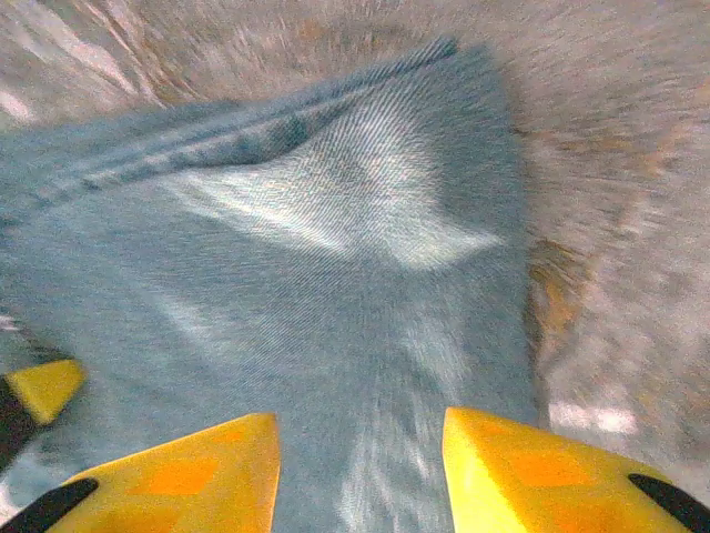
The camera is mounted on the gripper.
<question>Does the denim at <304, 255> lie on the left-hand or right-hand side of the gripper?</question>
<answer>left</answer>
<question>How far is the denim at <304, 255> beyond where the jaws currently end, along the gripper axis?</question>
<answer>95 millimetres</answer>
